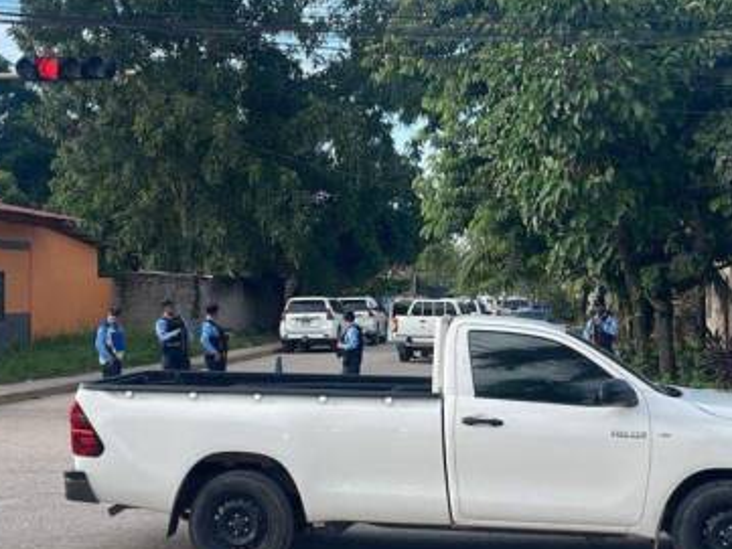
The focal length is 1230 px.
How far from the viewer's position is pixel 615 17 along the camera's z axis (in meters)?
18.0

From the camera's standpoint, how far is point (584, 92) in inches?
669

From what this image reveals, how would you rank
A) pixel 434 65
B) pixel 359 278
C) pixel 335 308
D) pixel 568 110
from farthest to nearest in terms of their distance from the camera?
1. pixel 359 278
2. pixel 335 308
3. pixel 434 65
4. pixel 568 110

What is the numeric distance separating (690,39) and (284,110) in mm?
27675

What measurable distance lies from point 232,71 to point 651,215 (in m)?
25.8

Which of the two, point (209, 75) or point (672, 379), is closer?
point (672, 379)

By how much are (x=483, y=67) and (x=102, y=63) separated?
596 centimetres

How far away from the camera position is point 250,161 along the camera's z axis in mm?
41485

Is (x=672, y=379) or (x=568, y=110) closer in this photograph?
(x=568, y=110)

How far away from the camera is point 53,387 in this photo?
25.5 meters

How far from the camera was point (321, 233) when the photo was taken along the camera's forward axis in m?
46.1

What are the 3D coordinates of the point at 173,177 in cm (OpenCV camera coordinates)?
(-657, -332, 4281)

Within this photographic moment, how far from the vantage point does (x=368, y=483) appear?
832 cm

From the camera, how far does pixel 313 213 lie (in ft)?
143

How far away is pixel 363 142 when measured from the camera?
43238 mm

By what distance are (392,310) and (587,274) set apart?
44.0 ft

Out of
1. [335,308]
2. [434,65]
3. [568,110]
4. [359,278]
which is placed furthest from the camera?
[359,278]

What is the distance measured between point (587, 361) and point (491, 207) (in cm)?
1393

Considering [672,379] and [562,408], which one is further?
[672,379]

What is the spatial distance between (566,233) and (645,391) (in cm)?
1174

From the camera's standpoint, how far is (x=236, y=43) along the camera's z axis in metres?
43.1

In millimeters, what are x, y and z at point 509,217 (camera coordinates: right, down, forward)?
(2634, -1039, 22444)

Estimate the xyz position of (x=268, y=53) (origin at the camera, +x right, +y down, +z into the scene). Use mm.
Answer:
(-3429, -7828, 44304)
